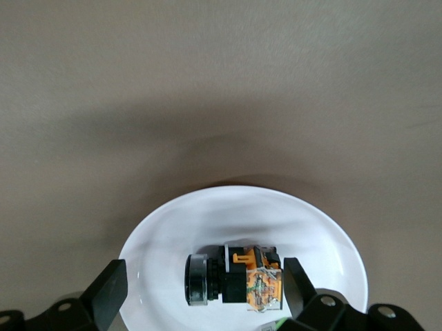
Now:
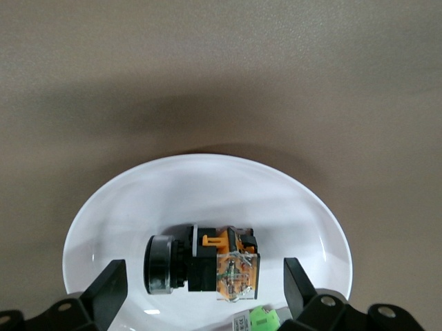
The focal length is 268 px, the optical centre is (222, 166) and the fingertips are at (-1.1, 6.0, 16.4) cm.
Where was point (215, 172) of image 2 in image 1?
[241, 199]
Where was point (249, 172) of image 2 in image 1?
[271, 198]
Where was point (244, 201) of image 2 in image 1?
[267, 222]
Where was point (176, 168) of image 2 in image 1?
[207, 197]
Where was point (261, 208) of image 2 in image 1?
[282, 228]
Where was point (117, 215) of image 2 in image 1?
[158, 238]
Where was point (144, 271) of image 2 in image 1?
[185, 285]
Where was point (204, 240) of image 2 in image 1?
[235, 258]
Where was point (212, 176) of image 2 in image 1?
[239, 202]
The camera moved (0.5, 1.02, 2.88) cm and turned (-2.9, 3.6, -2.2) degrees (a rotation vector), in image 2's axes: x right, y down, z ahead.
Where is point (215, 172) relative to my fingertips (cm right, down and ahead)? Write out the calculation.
In image 1: (241, 199)
Lens distortion: small
With the camera's turn undone = (241, 199) rotated by (2.9, -3.6, 2.2) degrees = (223, 186)
Disparity in y = 186 - 172 = 14 px
Pixels from centre = 186 - 166 = 20 px
Depth = (focal length * move down - pixels from centre * move ahead) / disparity = (268 * 1.02 - 20 * 2.88) / 14 = (273.36 - 57.6) / 14 = 215.76 / 14 = 15.4 cm
Right of the camera = (x - centre x) * depth / focal length = (215 - 222) * 15.4 / 268 = -0.4 cm
Down from the camera = (y - centre y) * depth / focal length = (172 - 166) * 15.4 / 268 = 0.3 cm
Offset = (right, down, depth) - fingertips = (-0.4, 0.3, 15.4) - (-1.1, 6.0, 16.4) = (0.7, -5.7, -1.0) cm
If I closed now, would that point be between the fingertips? no
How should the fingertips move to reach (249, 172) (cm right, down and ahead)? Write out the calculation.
In image 1: (271, 198)
Lens distortion: small
With the camera's turn undone = (271, 198) rotated by (2.9, -3.6, 2.2) degrees = (253, 186)
Disparity in y = 186 - 172 = 14 px
Pixels from centre = 186 - 166 = 20 px
Depth = (focal length * move down - pixels from centre * move ahead) / disparity = (268 * 1.02 - 20 * 2.88) / 14 = (273.36 - 57.6) / 14 = 215.76 / 14 = 15.4 cm
Right of the camera = (x - centre x) * depth / focal length = (249 - 222) * 15.4 / 268 = 1.6 cm
Down from the camera = (y - centre y) * depth / focal length = (172 - 166) * 15.4 / 268 = 0.3 cm
Offset = (right, down, depth) - fingertips = (1.6, 0.3, 15.4) - (-1.1, 6.0, 16.4) = (2.7, -5.7, -1.0) cm
If I closed now, would that point be between the fingertips? no
